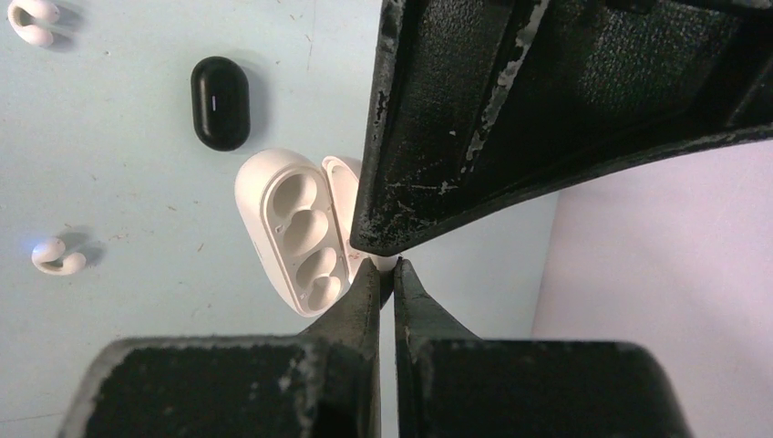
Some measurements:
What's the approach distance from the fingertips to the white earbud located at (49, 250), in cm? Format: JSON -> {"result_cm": 6.2}
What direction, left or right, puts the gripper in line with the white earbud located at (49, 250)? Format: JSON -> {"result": "left"}
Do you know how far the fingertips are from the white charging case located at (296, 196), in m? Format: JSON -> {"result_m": 0.048}
